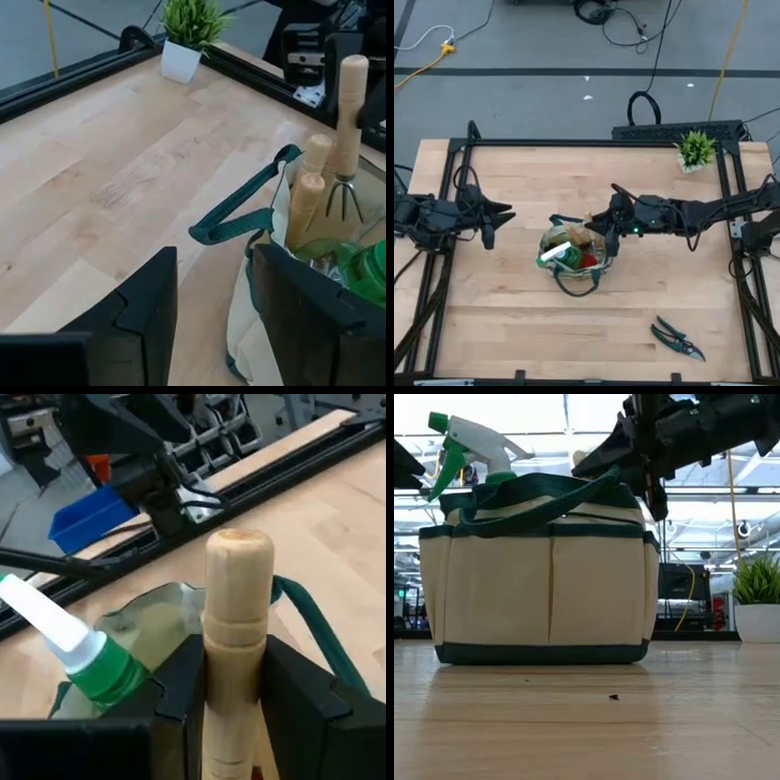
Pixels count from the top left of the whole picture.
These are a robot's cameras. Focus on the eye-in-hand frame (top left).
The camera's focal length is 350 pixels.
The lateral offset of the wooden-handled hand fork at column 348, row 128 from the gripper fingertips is 0.108 m to the right.
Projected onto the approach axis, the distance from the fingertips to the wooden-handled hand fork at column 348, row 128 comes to 0.151 m.
